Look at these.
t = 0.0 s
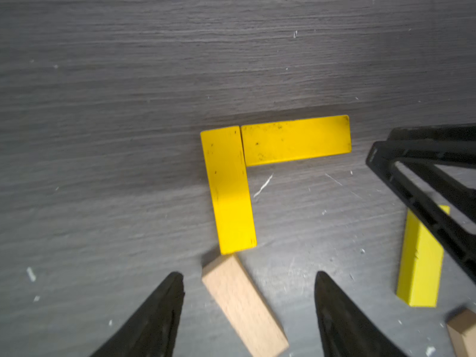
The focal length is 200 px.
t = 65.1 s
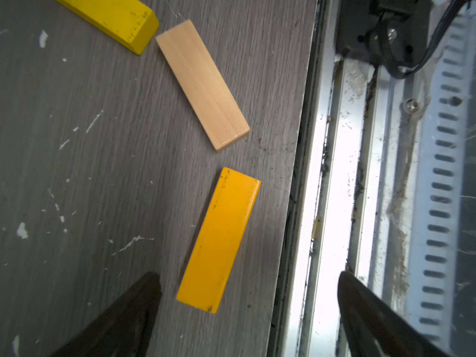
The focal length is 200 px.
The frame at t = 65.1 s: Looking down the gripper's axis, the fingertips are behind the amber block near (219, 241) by 4.1 cm.
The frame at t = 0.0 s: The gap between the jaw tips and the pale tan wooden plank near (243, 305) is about 7.6 cm.
